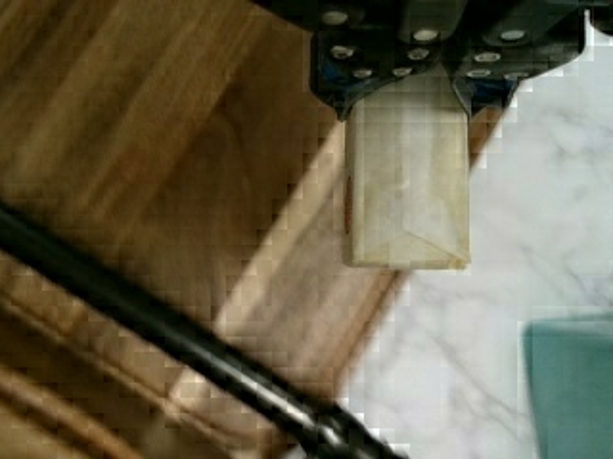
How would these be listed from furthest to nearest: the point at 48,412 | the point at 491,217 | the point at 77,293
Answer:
the point at 491,217 > the point at 77,293 > the point at 48,412

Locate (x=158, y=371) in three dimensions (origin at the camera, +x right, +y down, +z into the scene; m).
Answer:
(-0.092, 0.089, 0.367)

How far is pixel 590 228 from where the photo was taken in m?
0.406

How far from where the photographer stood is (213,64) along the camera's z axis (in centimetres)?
38.4

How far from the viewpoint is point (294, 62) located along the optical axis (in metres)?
0.388

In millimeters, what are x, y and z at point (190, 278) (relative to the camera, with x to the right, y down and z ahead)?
(-73, 31, 372)

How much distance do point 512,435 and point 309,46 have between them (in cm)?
28.5

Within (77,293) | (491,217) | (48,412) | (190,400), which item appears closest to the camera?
(48,412)

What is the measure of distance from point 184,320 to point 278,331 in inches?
3.14

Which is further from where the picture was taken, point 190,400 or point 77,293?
point 190,400

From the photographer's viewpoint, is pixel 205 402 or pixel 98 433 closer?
pixel 98 433

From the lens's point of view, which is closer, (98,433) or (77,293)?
(98,433)

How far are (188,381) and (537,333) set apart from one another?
0.224m

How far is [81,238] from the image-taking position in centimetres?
36.8

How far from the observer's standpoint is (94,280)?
30.4 cm

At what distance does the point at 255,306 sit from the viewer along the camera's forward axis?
1.229 feet

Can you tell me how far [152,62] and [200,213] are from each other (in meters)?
0.104

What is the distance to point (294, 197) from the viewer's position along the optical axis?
0.381 metres

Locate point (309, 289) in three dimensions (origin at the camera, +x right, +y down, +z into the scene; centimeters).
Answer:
(0.2, 3.9, 37.8)

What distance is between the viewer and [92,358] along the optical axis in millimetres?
364

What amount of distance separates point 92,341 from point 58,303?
32 millimetres

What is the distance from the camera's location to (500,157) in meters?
0.405

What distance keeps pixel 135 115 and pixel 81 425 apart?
19.3 cm
